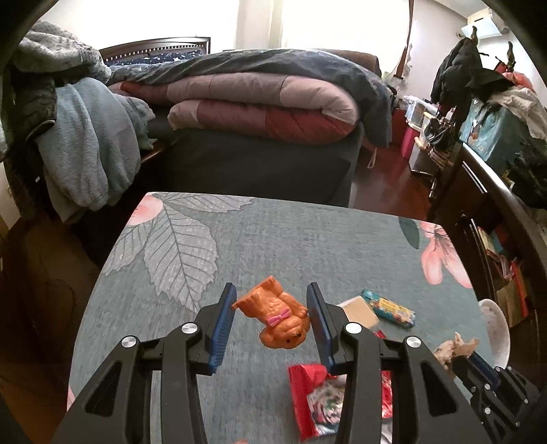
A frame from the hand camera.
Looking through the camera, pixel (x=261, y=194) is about 0.58 meters away.
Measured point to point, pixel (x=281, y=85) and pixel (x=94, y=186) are 0.48 meters apart.
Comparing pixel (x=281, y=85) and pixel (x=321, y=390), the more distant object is pixel (x=281, y=85).
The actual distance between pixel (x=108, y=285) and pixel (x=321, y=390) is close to 0.26 meters.
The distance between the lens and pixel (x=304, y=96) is 0.38 meters.
